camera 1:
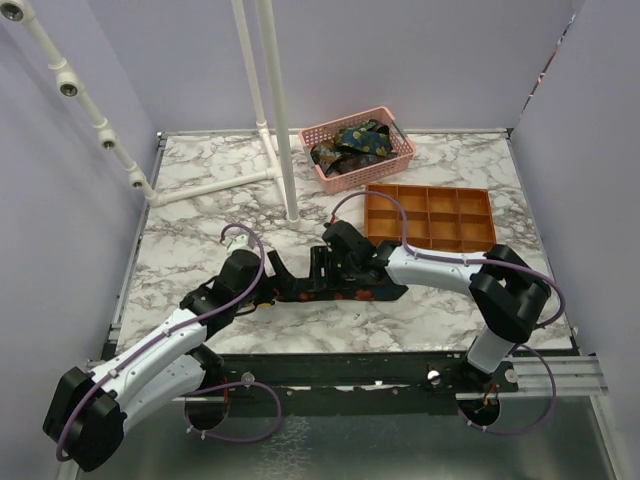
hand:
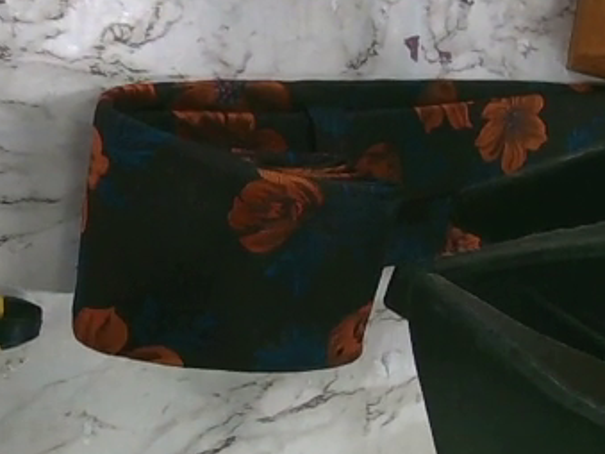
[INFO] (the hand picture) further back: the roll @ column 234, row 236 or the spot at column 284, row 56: the spot at column 284, row 56
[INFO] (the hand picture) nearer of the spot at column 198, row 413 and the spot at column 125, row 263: the spot at column 125, row 263
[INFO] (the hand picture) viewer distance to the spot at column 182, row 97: 19.7 centimetres
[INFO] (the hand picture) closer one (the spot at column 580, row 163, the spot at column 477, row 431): the spot at column 477, row 431
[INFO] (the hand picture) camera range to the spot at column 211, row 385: 23.1 centimetres
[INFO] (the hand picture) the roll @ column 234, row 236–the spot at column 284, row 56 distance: 8.4 centimetres
